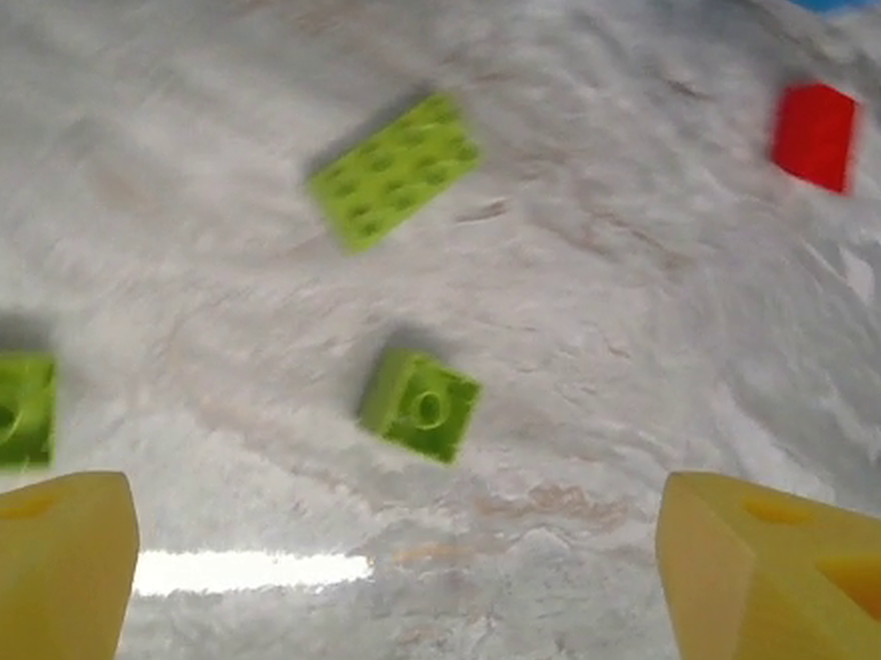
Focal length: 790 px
From the camera's view, which side of the red brick at [816, 133], right or left, is farther from the gripper?
1: left
2: right
2
Seen from the camera, is the motion left or right when the hand shifts sideways from where the small brick at [420, 403] is to where the red brick at [816, 133] is?
1: right
2: left
1
